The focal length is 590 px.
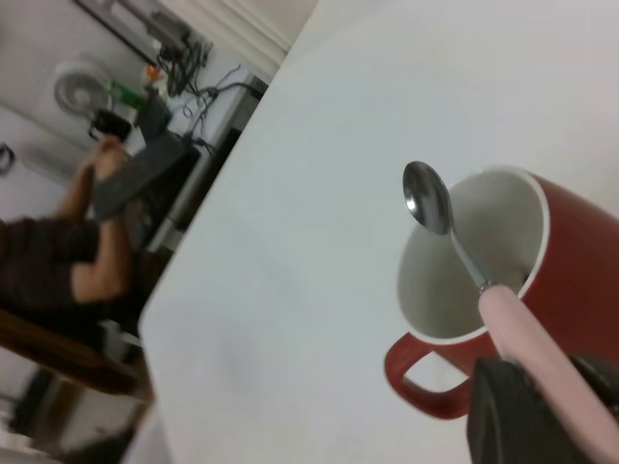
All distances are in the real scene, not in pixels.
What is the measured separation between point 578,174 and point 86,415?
206.7cm

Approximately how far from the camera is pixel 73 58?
8.364ft

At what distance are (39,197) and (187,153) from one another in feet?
5.534

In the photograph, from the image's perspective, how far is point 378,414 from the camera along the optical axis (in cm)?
37.0

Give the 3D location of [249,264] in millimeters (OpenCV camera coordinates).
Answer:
(-59, 29, 627)

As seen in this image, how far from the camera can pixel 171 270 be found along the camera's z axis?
33.10 inches

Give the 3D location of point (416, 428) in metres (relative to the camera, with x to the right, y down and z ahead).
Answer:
(0.064, 0.110, 0.339)

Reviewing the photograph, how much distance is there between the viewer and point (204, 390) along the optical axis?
59.0 centimetres

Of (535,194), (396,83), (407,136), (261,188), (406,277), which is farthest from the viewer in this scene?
(261,188)

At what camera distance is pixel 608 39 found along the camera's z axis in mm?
350

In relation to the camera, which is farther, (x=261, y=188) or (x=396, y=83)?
(x=261, y=188)

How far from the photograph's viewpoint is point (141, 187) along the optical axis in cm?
125.3

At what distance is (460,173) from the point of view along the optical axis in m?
0.402

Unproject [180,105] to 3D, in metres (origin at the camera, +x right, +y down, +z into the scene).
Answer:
(-0.344, -0.366, 1.637)

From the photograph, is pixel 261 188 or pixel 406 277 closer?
pixel 406 277

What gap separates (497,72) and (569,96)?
77 millimetres

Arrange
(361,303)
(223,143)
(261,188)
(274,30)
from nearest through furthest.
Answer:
1. (361,303)
2. (261,188)
3. (274,30)
4. (223,143)

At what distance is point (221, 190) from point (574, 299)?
2.105ft

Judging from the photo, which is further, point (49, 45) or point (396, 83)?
point (49, 45)

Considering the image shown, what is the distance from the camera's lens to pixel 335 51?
68.5 cm

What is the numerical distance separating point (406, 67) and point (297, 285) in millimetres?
220

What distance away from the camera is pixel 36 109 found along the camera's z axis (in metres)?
2.566

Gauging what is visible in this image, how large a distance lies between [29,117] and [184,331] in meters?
2.229
